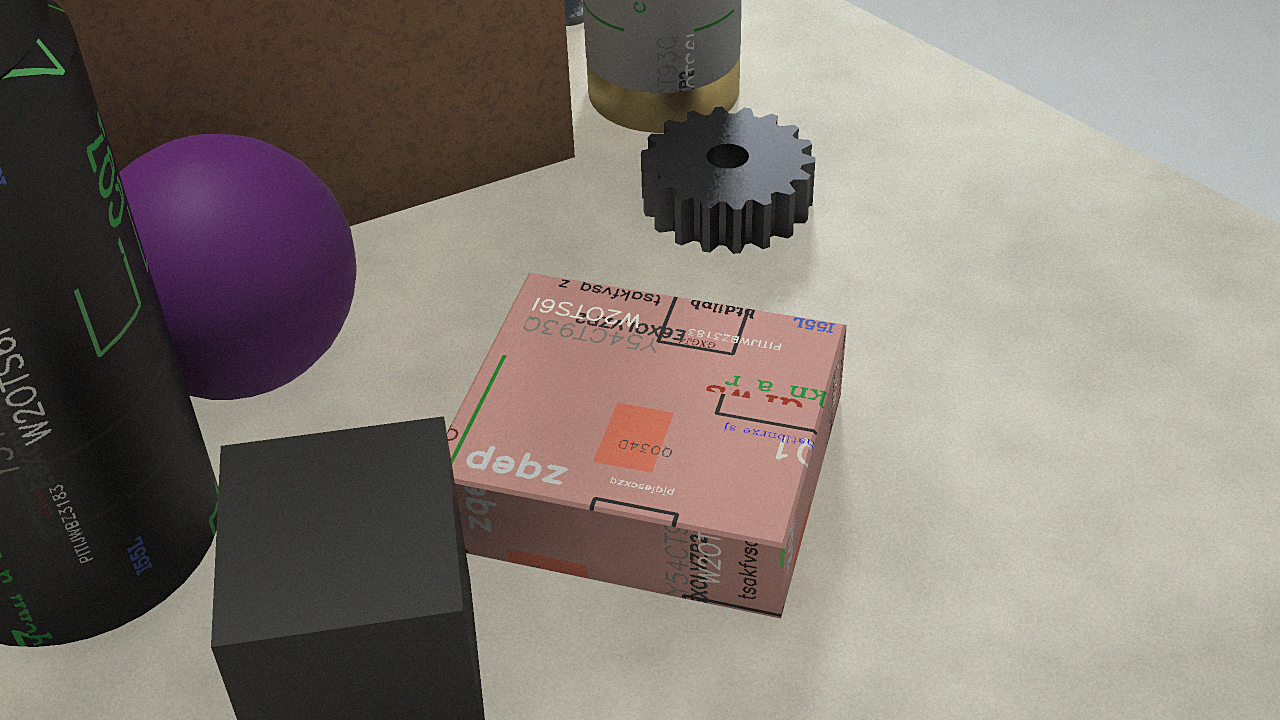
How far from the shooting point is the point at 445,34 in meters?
0.437

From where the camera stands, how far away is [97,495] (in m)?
0.325

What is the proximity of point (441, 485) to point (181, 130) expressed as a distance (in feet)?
0.525

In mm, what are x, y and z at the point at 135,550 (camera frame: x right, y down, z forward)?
(-110, 42, 340)

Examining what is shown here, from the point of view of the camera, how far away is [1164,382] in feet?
1.332

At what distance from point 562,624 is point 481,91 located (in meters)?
0.173

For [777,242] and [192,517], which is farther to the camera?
[777,242]

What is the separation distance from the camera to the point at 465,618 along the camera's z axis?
0.297 metres

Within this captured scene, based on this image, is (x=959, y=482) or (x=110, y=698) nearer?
(x=110, y=698)

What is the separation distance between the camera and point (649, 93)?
1.587 feet

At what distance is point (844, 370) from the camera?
1.353ft

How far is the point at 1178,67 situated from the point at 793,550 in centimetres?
145.0

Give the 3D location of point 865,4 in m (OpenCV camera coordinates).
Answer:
(0.255, -0.403, 1.763)

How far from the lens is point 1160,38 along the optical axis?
169.6 centimetres

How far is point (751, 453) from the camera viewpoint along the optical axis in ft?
1.167

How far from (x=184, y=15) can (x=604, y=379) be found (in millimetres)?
144
